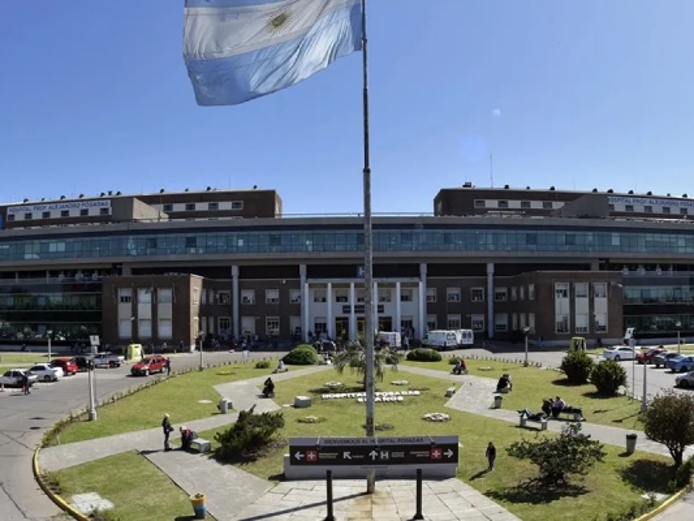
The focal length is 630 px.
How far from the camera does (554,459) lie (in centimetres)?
2142

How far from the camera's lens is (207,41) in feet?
58.1

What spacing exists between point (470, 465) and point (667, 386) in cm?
2721

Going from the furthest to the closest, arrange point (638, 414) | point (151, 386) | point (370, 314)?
point (151, 386) > point (638, 414) > point (370, 314)

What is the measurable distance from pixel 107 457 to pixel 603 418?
24.4 m

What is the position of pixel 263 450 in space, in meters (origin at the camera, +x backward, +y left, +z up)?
(-26.60, 3.49, -7.94)

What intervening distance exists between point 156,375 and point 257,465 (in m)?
31.1

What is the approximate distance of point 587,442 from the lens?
22.4m

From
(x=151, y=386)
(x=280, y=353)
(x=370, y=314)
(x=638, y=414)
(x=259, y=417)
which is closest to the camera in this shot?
(x=370, y=314)

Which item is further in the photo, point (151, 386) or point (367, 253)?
point (151, 386)

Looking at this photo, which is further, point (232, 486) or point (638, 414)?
point (638, 414)

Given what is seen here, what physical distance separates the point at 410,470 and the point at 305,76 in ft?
44.3

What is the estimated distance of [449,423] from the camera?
3212 cm

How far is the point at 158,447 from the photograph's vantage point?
27996 mm

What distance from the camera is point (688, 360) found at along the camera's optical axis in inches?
2058

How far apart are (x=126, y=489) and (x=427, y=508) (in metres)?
10.5

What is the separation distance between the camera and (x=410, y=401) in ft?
127

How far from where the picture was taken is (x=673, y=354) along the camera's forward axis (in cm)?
5530

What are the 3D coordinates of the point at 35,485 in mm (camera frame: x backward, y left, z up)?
(-23330, 11405, -8234)

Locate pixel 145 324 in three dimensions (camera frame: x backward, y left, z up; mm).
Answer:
(-79931, 25373, -8114)

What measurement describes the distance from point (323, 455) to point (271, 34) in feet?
41.5

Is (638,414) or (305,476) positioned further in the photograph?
(638,414)

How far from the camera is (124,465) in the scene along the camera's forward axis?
990 inches
